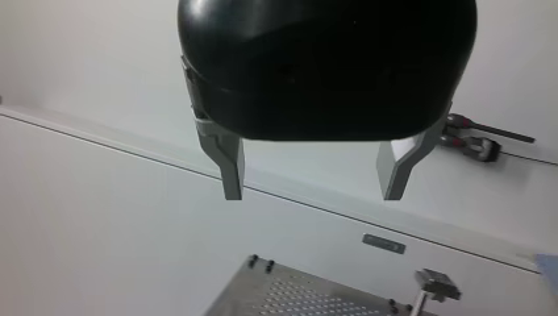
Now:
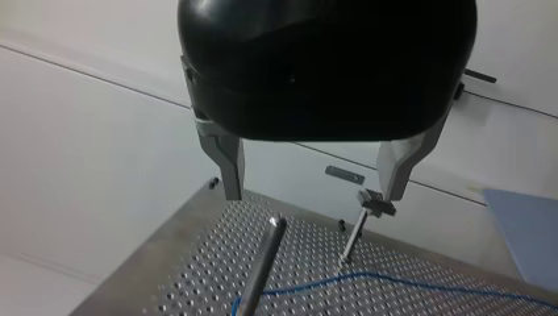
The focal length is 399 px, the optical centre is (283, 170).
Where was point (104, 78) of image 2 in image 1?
[140, 154]
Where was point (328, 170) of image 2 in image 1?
[365, 239]
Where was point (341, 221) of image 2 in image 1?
[391, 301]
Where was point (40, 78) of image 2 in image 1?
[78, 156]
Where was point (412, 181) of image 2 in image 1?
[457, 248]
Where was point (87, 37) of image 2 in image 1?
[124, 116]
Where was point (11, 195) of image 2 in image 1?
[43, 273]
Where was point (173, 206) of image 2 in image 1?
[204, 280]
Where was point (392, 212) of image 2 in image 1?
[457, 296]
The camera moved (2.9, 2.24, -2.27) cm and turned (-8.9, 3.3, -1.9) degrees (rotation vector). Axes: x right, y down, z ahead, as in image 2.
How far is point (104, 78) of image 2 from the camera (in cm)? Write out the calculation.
Match in image 1: (140, 154)
Lens distortion: small
Corrected for the turn = (140, 154) rotated by (8.9, -3.3, 1.9) degrees = (112, 85)
Parallax in x = 112 - 104 = 8 px, too small to triangulate
Depth by eye ≈ 117.7 cm
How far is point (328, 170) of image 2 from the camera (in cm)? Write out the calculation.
Match in image 1: (365, 239)
Lens distortion: small
Corrected for the turn = (365, 239) rotated by (8.9, -3.3, 1.9) degrees = (339, 178)
Parallax in x = 339 - 328 = 11 px
Pixels from centre = 339 - 283 = 56 px
Depth = (focal length · move right - pixels from centre · move ahead) / parallax = (399 · 2.9 - 56 · (-2.27)) / 11 = (1157.1 - (-127.12)) / 11 = 1284.22 / 11 = 116.7 cm
